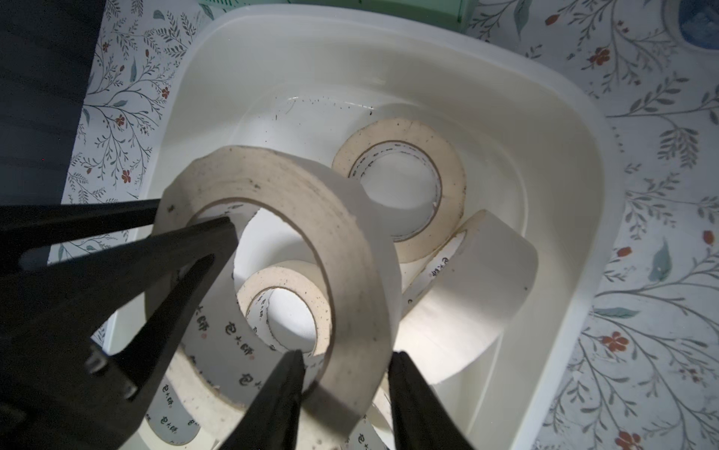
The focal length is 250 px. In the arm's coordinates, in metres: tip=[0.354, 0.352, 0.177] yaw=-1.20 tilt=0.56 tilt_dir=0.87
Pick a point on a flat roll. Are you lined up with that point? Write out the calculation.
Flat roll: at (397, 171)
Spot straight below the gripper: (349, 364)
Offset right in the image ≈ 0.000 m
Offset up in the image ≈ 0.100 m
Image right, in the arm's axes = (cos(yaw), sin(yaw)) = (cos(-1.20), sin(-1.20)) = (0.362, -0.932)
Image up, in the arm's axes = (-sin(yaw), cos(yaw)) = (0.932, 0.362)
Move = offset right × image right + offset up × image up = 0.000 × (0.362, -0.932) + 0.100 × (0.932, 0.362) = (0.093, 0.036) m
Target = tip + move = (0.354, 0.352) + (0.093, 0.036) = (0.447, 0.388) m
Distance to move = √(0.093² + 0.036²) = 0.100 m
Lined up (within 0.02 m)? 0.100 ≥ 0.02, so no
